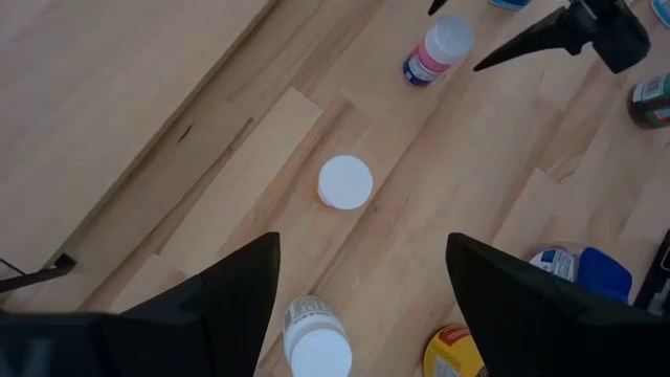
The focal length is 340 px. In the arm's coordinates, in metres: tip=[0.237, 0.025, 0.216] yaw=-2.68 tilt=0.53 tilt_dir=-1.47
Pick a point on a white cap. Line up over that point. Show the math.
White cap: pixel (345, 176)
Going straight down, the gripper lands at: (301, 244)
Gap right in the image ≈ 0.030 m
Gap up in the image ≈ 0.056 m
Image right, in the arm's axes = (cos(yaw), sin(yaw)) = (cos(-2.68), sin(-2.68)) = (-0.895, -0.445)
Image up, in the arm's axes = (-sin(yaw), cos(yaw)) = (0.445, -0.895)
Move = gap right × image right + gap up × image up = 0.030 × (-0.895, -0.445) + 0.056 × (0.445, -0.895) = (-0.002, -0.063) m
Goal = tip + move = (0.237, 0.025) + (-0.002, -0.063) = (0.235, -0.038) m
Length of the move = √((-0.002)² + (-0.063)²) = 0.063 m
Lined up already (within 0.02 m)? 0.063 ≥ 0.02, so no
